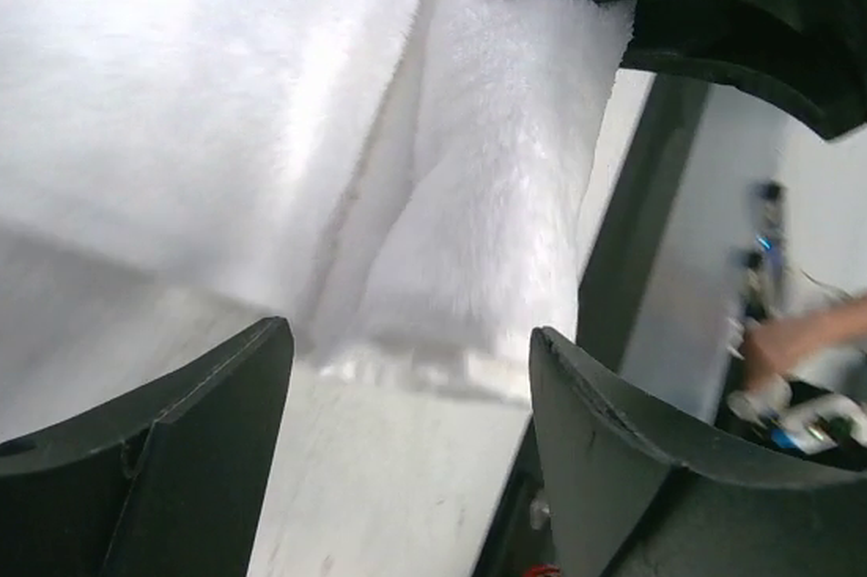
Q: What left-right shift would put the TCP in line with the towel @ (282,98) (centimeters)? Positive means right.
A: -4.6
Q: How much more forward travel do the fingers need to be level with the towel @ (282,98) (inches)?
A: 3.7
